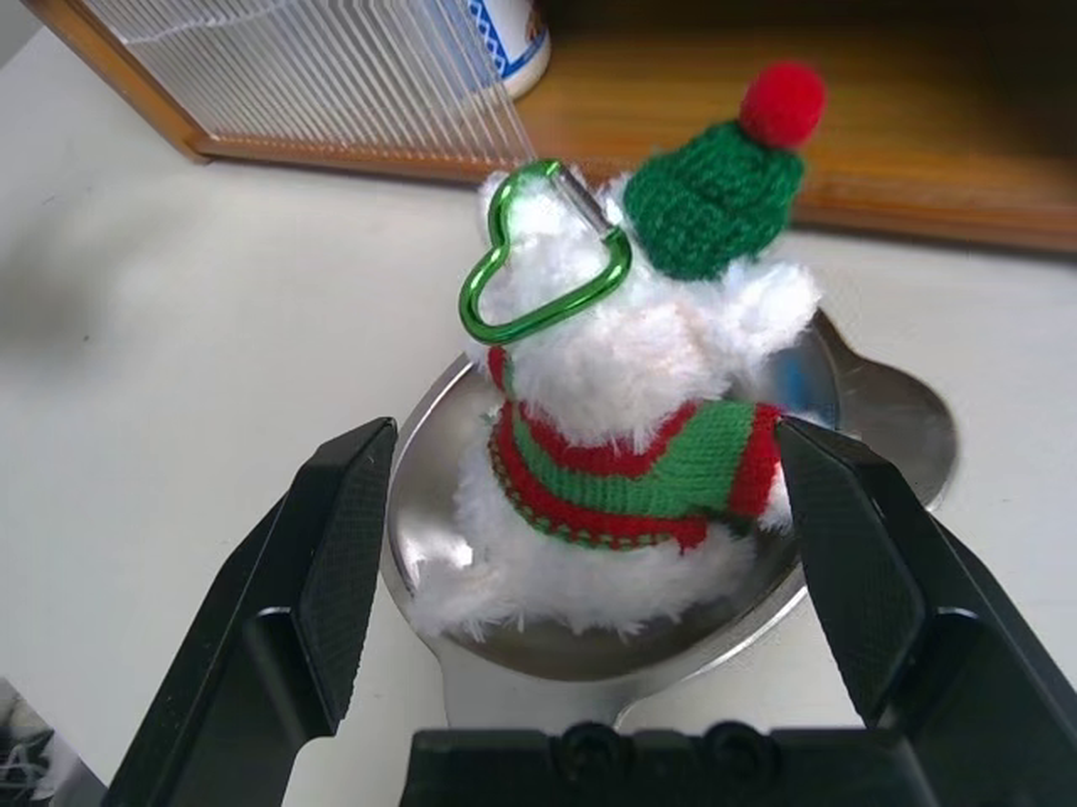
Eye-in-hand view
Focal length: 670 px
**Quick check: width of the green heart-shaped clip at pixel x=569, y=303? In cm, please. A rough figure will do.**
4 cm

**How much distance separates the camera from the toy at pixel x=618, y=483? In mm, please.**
157 mm

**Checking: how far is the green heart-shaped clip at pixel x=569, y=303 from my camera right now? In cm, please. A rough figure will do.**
14 cm

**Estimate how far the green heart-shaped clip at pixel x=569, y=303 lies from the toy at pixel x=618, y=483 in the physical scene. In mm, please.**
46 mm

